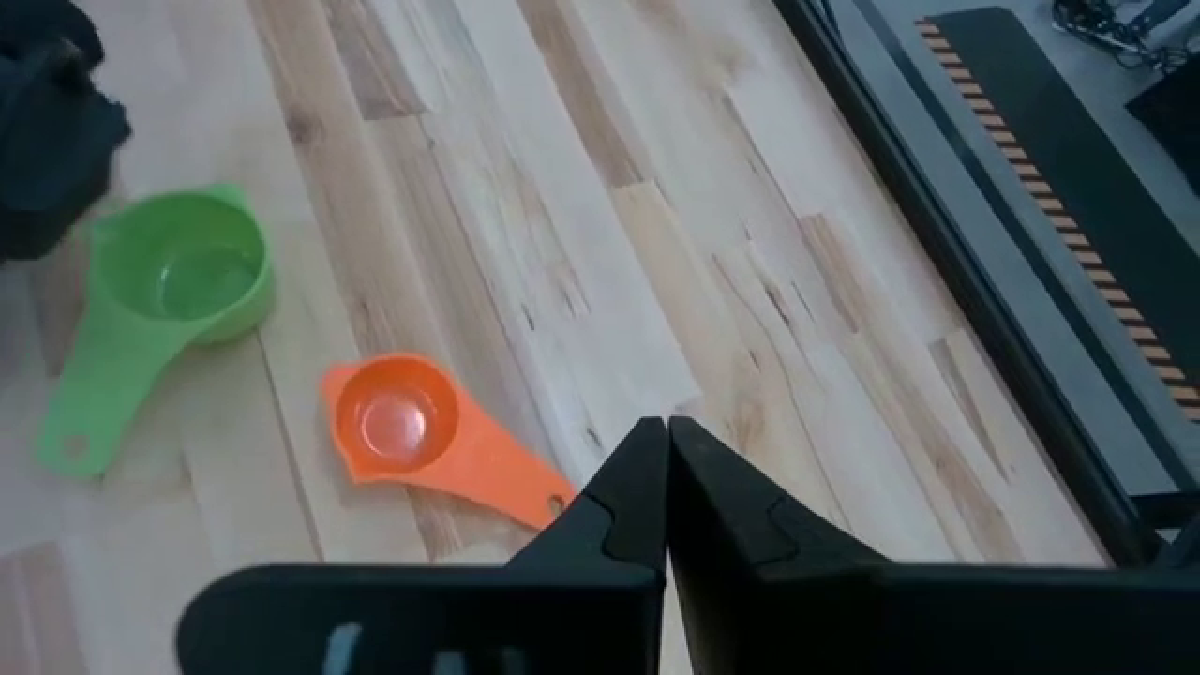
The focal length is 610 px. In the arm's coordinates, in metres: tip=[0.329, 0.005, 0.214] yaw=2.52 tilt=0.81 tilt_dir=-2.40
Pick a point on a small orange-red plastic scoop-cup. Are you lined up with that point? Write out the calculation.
Small orange-red plastic scoop-cup: pixel (419, 437)
Spot straight below the gripper: (537, 557)
Gap right in the picture ≈ -0.065 m
Gap up in the picture ≈ 0.056 m
Picture right, in the arm's axes = (cos(yaw), sin(yaw)) = (cos(2.52), sin(2.52)) = (-0.813, 0.582)
Picture up, in the arm's axes = (-sin(yaw), cos(yaw)) = (-0.582, -0.813)
Move = gap right × picture right + gap up × picture up = -0.065 × (-0.813, 0.582) + 0.056 × (-0.582, -0.813) = (0.020, -0.083) m
Goal = tip + move = (0.329, 0.005) + (0.020, -0.083) = (0.349, -0.078) m
Length of the move = √(0.020² + (-0.083)²) = 0.085 m
Lined up (within 0.02 m)? 0.085 ≥ 0.02, so no
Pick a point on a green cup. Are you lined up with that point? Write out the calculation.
Green cup: pixel (180, 280)
Spot straight below the gripper: (537, 557)
Gap right in the picture ≈ -0.195 m
Gap up in the picture ≈ 0.131 m
Picture right, in the arm's axes = (cos(yaw), sin(yaw)) = (cos(2.52), sin(2.52)) = (-0.813, 0.582)
Picture up, in the arm's axes = (-sin(yaw), cos(yaw)) = (-0.582, -0.813)
Move = gap right × picture right + gap up × picture up = -0.195 × (-0.813, 0.582) + 0.131 × (-0.582, -0.813) = (0.082, -0.220) m
Goal = tip + move = (0.329, 0.005) + (0.082, -0.220) = (0.411, -0.215) m
Length of the move = √(0.082² + (-0.220)²) = 0.235 m
Lined up (within 0.02 m)? 0.235 ≥ 0.02, so no
